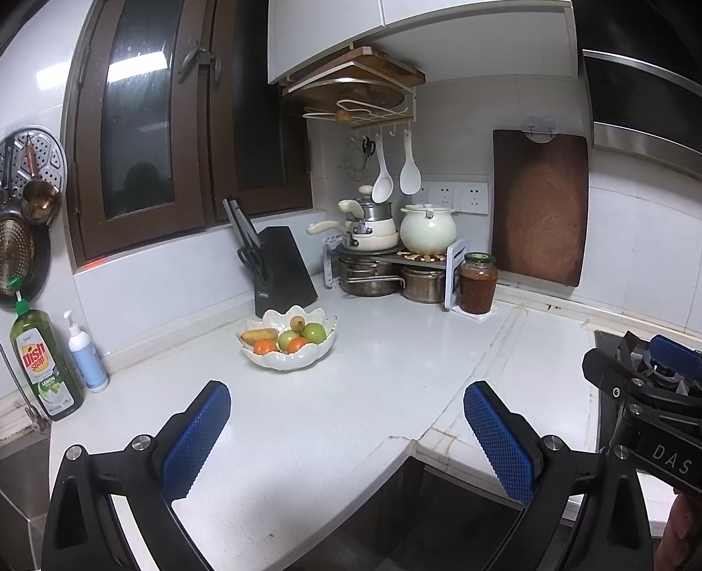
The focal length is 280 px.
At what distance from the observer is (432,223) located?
0.708m

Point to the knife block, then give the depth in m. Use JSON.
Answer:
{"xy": [280, 270], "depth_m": 0.697}

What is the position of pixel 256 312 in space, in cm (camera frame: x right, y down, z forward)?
(-25.8, 7.2, 74.7)

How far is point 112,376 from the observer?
46.3cm

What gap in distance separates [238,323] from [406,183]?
0.603m

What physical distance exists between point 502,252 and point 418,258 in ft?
0.806

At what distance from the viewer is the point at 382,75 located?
21.83 inches

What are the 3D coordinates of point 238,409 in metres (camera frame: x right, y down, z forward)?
(-0.182, 0.199, 0.403)

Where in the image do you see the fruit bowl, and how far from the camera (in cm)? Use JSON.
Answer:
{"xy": [290, 356], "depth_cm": 46.4}

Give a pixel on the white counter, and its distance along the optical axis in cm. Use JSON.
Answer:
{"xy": [374, 357], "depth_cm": 53.9}

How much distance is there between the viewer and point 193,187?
605 millimetres

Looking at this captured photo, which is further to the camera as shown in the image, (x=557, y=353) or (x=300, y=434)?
(x=557, y=353)

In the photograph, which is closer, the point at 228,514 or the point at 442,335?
the point at 228,514

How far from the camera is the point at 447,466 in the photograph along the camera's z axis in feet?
0.984

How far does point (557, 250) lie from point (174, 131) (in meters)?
1.012

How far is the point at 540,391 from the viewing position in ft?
1.260

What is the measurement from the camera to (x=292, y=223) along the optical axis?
0.837 meters

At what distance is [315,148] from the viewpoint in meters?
0.879

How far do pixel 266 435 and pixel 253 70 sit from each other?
3.181ft
